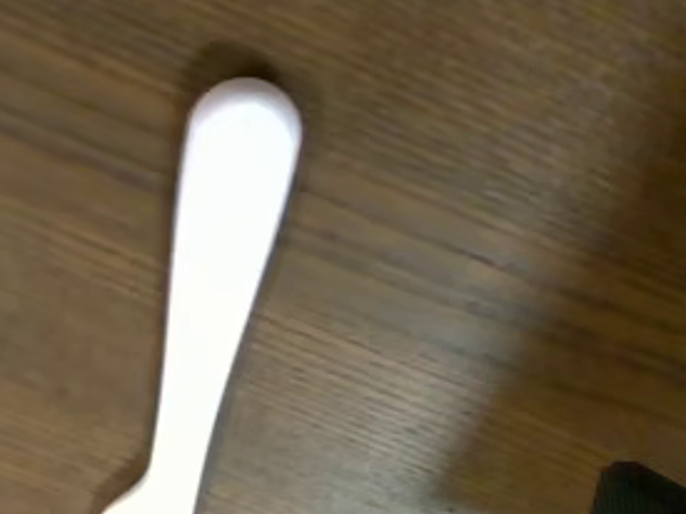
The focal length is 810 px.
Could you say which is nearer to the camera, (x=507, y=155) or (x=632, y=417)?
(x=507, y=155)

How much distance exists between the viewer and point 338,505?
0.650 feet

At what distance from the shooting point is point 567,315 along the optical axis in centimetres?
18.8

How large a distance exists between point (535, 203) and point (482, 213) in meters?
0.01

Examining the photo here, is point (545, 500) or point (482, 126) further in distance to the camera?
point (545, 500)

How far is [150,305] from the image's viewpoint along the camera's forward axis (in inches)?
6.80

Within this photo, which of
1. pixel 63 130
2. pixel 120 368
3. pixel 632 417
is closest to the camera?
pixel 63 130

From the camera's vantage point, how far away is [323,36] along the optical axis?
158 millimetres

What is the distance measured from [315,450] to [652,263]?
8.5cm

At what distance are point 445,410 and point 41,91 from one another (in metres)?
0.11

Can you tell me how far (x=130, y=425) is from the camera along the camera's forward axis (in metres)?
0.18

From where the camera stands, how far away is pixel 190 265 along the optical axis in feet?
0.55

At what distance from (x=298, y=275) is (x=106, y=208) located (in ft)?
0.14

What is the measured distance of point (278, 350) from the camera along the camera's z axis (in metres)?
0.18

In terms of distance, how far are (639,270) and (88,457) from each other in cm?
13.0

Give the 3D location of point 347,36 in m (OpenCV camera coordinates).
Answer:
(0.001, -0.043, 0.159)

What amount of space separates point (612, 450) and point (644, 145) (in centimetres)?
7.3

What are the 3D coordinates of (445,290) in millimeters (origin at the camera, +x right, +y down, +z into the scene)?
(21, 7, 182)

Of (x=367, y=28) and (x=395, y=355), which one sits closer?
(x=367, y=28)

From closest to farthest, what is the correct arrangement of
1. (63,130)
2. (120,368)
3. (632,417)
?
1. (63,130)
2. (120,368)
3. (632,417)

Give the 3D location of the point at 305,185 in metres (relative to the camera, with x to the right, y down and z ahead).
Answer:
(-0.008, -0.015, 0.169)

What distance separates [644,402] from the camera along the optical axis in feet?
0.66

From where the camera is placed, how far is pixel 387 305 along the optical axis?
181 mm
